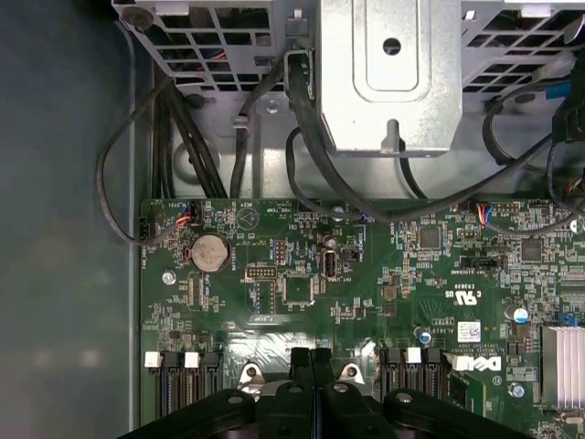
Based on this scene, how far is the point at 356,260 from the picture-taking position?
0.199 meters

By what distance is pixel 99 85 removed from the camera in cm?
16.2

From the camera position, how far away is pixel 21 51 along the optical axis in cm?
11.2

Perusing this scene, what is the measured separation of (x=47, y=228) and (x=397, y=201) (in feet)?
0.541

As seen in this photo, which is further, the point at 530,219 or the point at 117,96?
the point at 530,219

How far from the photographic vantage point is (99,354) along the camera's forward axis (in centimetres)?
16.4

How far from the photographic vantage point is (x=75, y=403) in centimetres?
14.5

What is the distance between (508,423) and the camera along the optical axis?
20.2 centimetres

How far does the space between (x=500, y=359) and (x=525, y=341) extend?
0.057 ft

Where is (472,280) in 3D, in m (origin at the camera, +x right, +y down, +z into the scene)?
(0.102, 0.032, 0.203)

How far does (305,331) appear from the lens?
0.202m

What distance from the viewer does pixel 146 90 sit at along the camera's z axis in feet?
0.675

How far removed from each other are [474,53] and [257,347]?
0.599 feet

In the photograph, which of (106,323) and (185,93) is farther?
(185,93)

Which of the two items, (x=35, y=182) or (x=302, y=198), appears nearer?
(x=35, y=182)

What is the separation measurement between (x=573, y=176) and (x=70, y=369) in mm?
285

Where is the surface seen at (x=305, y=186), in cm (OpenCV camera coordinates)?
(0.9, -2.2, 21.6)
